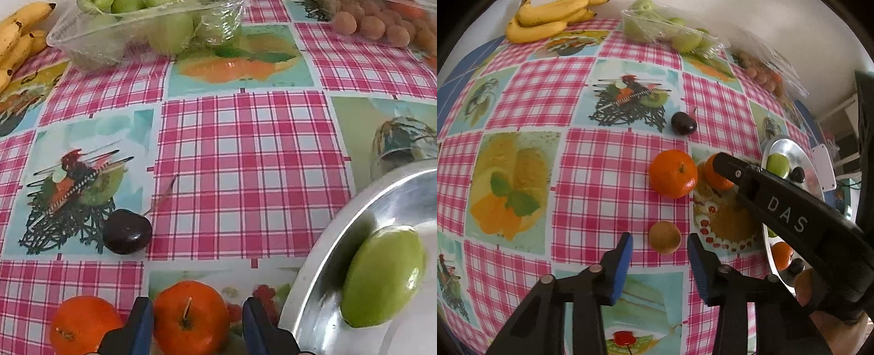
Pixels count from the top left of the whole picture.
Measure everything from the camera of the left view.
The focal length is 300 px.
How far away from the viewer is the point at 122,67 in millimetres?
268

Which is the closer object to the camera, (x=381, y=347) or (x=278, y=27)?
(x=381, y=347)

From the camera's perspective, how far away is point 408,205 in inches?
5.53

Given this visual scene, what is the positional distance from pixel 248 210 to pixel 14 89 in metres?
0.337

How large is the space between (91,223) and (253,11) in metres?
0.288

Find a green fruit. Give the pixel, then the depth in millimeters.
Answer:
(383,277), 109 millimeters

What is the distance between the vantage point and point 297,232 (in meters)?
0.159

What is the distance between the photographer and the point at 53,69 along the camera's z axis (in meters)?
0.303

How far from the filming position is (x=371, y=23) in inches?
9.70

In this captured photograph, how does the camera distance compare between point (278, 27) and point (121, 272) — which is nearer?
point (121, 272)

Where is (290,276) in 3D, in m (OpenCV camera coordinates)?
(0.039, 0.051, 0.147)

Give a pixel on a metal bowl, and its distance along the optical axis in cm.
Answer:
(435, 188), 13.8 cm

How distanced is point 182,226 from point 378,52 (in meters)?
0.251

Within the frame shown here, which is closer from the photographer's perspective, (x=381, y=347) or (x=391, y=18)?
(x=381, y=347)

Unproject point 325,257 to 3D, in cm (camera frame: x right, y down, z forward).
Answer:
(4.7, 3.3, 11.8)

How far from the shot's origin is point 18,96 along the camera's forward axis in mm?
289

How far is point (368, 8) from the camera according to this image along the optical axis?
25.6cm

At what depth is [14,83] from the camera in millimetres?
311

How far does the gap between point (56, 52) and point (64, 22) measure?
9.8 cm
